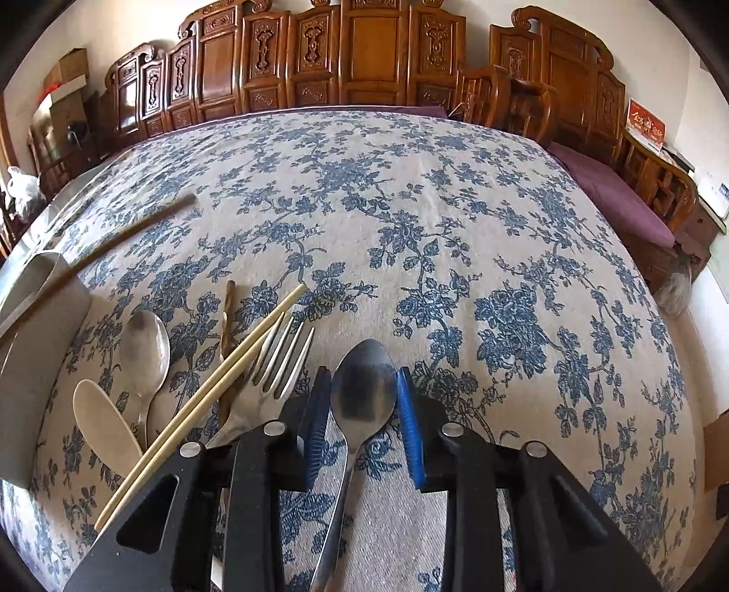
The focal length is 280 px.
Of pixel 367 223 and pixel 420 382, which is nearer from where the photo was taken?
pixel 420 382

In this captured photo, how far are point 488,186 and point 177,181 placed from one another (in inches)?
14.75

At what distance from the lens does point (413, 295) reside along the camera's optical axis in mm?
163

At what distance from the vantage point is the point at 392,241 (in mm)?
193

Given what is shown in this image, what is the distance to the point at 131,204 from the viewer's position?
0.26m

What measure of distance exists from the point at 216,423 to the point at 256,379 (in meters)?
0.03

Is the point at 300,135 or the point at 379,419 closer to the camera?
the point at 379,419

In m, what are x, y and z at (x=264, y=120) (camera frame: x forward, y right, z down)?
(0.419, -0.185, -0.351)

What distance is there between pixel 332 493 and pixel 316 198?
0.703ft

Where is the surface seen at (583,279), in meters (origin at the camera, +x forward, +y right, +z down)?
(0.176, 0.180, -0.023)

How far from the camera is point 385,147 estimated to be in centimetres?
30.6

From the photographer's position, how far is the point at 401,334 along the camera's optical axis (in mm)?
147

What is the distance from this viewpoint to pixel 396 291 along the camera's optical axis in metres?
0.17

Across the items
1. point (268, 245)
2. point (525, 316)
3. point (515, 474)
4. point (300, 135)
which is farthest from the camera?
point (300, 135)

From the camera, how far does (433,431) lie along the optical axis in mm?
81

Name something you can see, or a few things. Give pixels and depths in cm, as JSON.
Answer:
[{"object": "silver metal spoon", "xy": [364, 387], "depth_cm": 12.4}, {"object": "dull metal spoon", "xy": [145, 344], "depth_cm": 12.7}, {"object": "silver metal fork", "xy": [273, 369], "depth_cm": 13.4}]

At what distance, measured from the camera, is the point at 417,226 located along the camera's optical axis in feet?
0.67

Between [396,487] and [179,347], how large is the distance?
0.454 ft
